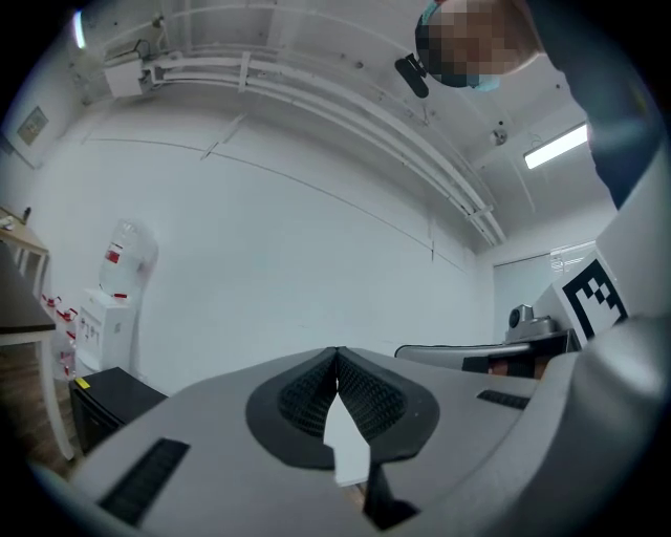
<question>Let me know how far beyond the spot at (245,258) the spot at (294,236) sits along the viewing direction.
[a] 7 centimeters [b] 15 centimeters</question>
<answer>b</answer>
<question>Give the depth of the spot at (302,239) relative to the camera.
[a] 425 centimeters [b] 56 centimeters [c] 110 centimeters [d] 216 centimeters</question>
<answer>c</answer>
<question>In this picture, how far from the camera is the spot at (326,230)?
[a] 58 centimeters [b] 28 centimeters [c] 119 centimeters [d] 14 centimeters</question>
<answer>c</answer>
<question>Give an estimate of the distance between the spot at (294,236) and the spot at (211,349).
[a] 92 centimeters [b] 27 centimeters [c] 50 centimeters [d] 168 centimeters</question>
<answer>a</answer>
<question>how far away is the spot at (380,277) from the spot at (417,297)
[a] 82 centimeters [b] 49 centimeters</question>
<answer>b</answer>
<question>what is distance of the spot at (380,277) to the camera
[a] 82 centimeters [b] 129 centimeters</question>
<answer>b</answer>
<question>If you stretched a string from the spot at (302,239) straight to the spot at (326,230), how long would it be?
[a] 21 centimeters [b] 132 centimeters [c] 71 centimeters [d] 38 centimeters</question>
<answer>a</answer>
